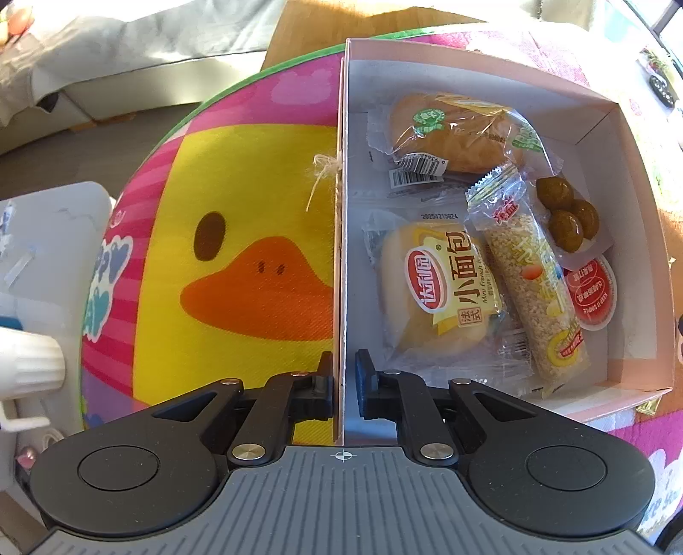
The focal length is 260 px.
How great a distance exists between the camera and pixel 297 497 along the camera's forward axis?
0.037 m

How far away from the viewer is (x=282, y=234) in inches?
6.71

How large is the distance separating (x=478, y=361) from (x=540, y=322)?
49 mm

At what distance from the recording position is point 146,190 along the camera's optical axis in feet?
0.591

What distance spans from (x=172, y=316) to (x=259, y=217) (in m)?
0.097

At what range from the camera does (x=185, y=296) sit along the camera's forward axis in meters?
0.165

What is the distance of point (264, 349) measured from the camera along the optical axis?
158 millimetres

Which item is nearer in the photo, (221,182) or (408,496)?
(408,496)

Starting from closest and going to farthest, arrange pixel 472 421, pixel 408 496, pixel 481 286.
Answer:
pixel 408 496, pixel 472 421, pixel 481 286

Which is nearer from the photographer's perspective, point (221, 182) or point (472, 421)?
point (472, 421)

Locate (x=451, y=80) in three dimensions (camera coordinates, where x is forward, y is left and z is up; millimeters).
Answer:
(148, -89, 163)

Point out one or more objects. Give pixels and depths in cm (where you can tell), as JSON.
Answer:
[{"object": "sesame bar", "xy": [534, 290]}, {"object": "small bread pack", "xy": [440, 282], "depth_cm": 13.6}, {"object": "pink box", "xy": [615, 376]}, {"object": "play mat", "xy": [239, 179], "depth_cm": 17.9}]

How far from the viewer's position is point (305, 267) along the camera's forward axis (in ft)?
0.542

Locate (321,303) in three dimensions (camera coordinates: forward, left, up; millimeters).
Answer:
(160, 12, -11)

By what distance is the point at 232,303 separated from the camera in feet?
0.537

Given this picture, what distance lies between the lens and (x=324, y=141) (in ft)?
0.603

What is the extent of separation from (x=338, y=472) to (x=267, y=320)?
0.413 ft
